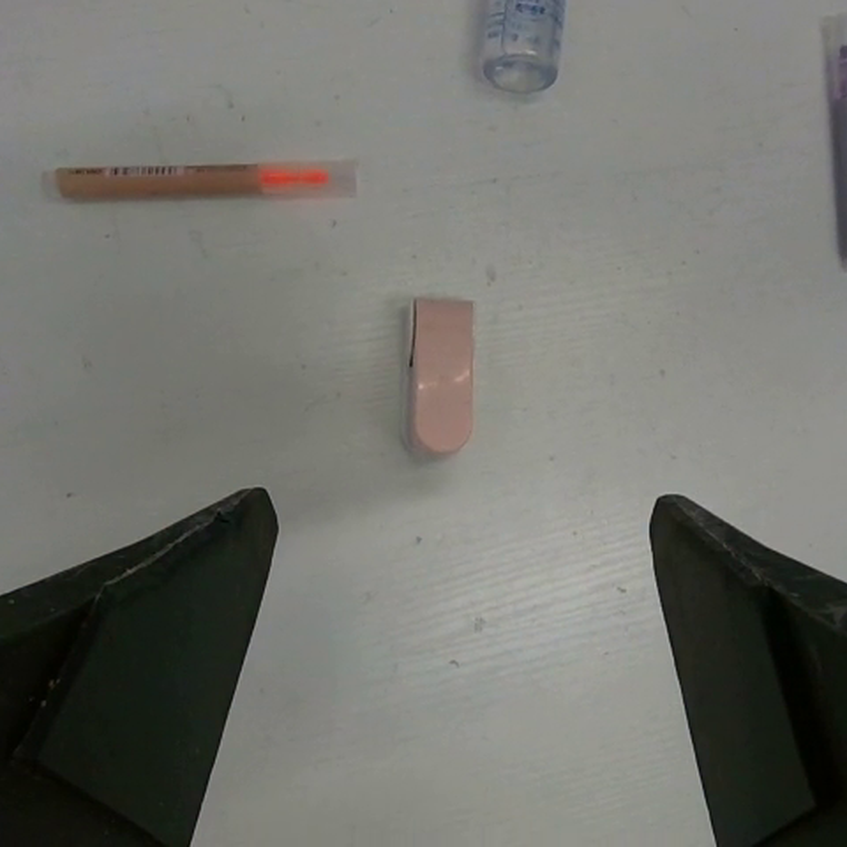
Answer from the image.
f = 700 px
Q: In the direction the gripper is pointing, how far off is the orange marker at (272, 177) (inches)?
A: 6.9 inches
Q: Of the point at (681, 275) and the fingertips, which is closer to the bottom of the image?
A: the fingertips
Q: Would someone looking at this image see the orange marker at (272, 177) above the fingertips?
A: yes
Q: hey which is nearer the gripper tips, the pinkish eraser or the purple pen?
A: the pinkish eraser
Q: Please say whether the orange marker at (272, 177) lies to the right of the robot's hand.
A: no
